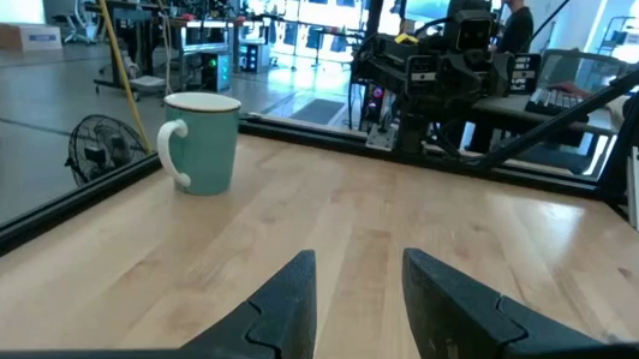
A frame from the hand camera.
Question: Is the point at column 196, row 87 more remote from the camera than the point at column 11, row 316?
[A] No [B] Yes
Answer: [B] Yes

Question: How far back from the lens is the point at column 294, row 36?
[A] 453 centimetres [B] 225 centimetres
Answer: [A] 453 centimetres

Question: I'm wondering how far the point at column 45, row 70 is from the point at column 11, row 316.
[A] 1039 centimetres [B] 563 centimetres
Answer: [B] 563 centimetres

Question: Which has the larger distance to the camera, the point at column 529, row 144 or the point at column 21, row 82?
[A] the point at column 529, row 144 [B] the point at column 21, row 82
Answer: [B] the point at column 21, row 82

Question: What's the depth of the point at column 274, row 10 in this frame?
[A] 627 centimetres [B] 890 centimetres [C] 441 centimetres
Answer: [C] 441 centimetres

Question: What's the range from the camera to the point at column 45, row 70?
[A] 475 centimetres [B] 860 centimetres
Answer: [A] 475 centimetres

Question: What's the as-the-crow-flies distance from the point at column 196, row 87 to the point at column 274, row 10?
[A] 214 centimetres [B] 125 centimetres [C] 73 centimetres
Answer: [B] 125 centimetres

